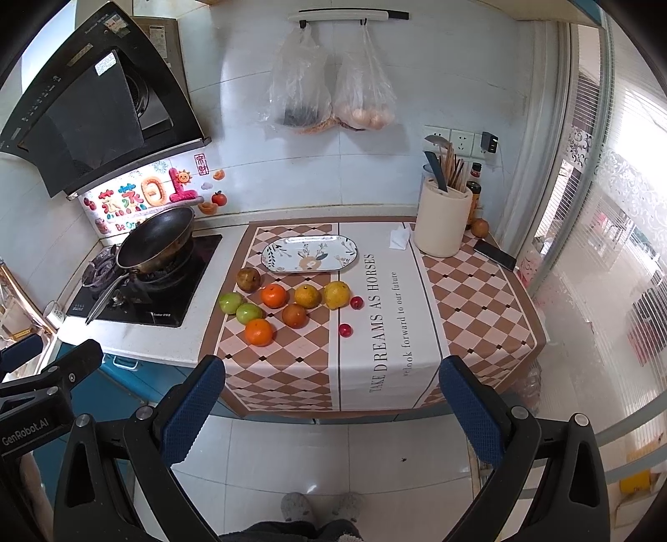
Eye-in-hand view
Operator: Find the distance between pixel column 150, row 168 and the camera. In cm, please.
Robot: 70 centimetres
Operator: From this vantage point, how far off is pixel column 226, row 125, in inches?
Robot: 25 inches
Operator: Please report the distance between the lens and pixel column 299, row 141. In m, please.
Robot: 0.70 metres
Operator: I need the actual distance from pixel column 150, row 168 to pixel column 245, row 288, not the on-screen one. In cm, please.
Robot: 63 centimetres
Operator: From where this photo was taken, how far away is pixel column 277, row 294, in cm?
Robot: 61 centimetres
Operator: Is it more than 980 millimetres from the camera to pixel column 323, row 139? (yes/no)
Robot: No
